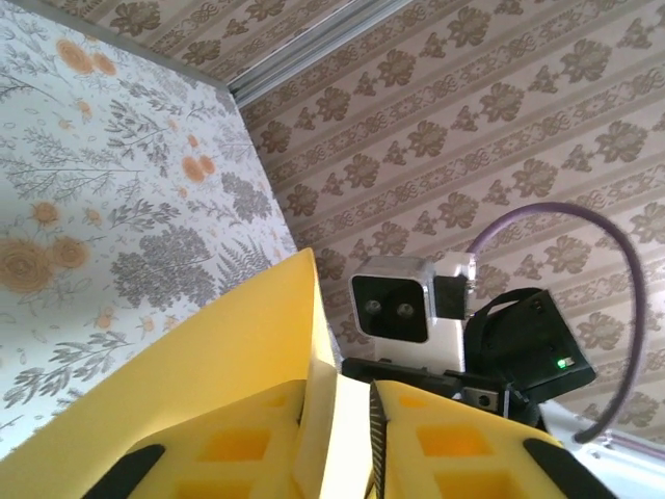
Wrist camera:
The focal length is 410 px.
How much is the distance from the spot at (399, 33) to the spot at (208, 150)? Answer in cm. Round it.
41 cm
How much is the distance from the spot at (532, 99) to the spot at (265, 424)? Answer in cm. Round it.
75 cm
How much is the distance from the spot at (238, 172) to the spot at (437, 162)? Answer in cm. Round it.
35 cm
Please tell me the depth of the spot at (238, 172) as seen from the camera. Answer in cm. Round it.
68 cm
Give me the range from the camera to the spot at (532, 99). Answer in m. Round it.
0.67 m
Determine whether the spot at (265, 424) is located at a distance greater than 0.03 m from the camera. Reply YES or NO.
YES
